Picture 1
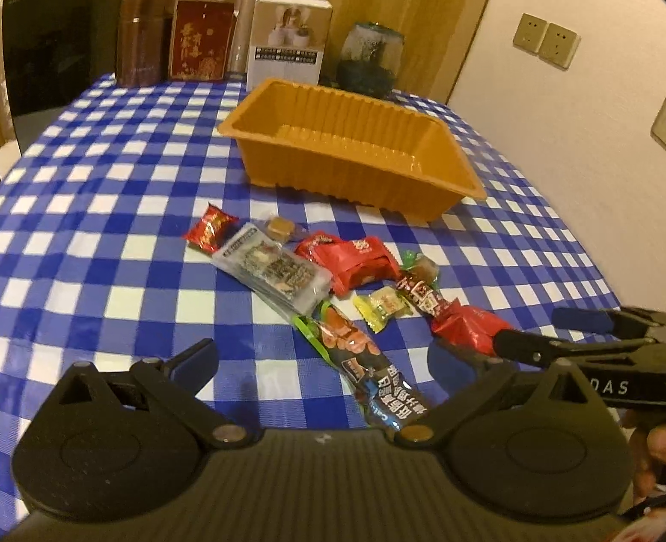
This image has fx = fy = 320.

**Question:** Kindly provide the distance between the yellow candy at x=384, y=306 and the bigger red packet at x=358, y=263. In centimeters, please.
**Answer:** Approximately 3.9 centimetres.

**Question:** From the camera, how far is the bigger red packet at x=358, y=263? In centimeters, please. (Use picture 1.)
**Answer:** Approximately 24.7 centimetres.

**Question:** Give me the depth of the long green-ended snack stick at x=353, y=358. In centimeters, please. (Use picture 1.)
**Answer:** Approximately 19.2 centimetres.

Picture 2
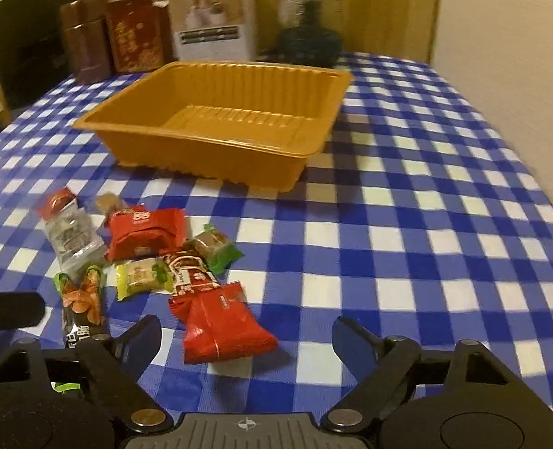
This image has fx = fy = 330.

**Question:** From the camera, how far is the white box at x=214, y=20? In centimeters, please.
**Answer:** Approximately 50.4 centimetres.

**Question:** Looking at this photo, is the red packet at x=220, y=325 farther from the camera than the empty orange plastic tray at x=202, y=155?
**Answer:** No.

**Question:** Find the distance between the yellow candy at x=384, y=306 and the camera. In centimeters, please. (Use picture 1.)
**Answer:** Approximately 23.9 centimetres.

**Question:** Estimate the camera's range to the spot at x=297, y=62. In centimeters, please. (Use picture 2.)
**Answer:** Approximately 58.3 centimetres.

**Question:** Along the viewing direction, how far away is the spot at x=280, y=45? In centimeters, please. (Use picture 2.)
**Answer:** Approximately 58.5 centimetres.

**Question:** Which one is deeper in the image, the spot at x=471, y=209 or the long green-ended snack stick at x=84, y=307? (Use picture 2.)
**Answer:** The spot at x=471, y=209.

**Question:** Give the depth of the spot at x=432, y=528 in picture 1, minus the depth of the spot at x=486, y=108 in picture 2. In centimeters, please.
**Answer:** -41.9 centimetres.

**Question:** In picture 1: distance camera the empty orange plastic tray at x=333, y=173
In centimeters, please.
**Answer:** Approximately 30.2 centimetres.

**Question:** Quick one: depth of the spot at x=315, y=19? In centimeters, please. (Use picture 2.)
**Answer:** Approximately 51.8 centimetres.

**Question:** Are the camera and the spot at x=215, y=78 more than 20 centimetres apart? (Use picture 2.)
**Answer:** Yes.

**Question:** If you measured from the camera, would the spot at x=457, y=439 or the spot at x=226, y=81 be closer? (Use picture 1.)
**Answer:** The spot at x=457, y=439.

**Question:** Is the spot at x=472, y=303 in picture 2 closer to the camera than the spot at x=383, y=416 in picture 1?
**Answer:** No.

